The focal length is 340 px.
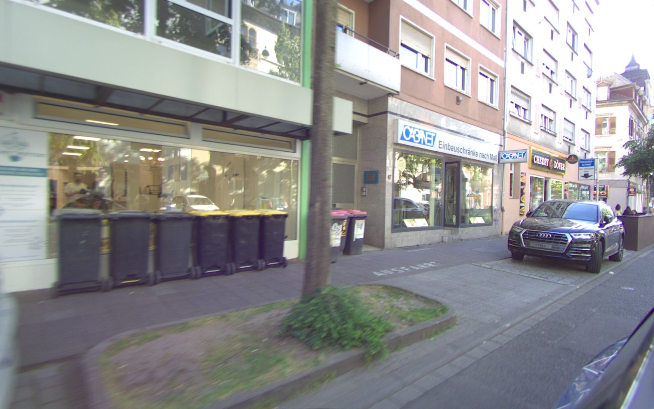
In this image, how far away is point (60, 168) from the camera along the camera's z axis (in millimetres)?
18675

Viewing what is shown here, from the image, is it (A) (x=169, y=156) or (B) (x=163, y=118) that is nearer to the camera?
(B) (x=163, y=118)

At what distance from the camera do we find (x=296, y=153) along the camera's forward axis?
7397 millimetres

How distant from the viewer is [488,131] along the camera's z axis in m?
13.4

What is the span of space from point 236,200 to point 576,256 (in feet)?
27.9

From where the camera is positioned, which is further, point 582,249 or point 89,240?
point 582,249

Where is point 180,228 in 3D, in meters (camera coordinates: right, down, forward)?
(-2.21, 0.42, 5.26)

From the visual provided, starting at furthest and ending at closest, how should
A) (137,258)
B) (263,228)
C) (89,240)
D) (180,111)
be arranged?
(263,228) → (180,111) → (137,258) → (89,240)

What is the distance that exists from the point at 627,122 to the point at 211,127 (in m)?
44.8

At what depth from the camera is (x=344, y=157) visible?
9853 millimetres

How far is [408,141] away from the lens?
32.0 feet

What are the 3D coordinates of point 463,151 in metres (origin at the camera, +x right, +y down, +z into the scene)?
(4.94, -1.64, 11.85)

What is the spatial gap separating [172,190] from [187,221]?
781 cm

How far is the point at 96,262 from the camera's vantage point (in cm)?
496

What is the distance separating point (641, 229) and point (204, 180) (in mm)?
15381

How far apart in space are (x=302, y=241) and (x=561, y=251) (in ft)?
19.1

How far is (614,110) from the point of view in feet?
116

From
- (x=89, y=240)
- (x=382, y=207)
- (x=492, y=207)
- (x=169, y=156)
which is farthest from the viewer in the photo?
(x=492, y=207)

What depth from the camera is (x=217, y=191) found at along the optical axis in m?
10.9

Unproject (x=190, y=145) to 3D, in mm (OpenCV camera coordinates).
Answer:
(-2329, -942, 5957)

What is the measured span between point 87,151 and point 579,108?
90.4 ft

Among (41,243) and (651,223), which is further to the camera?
(651,223)

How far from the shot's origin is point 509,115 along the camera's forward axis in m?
14.9
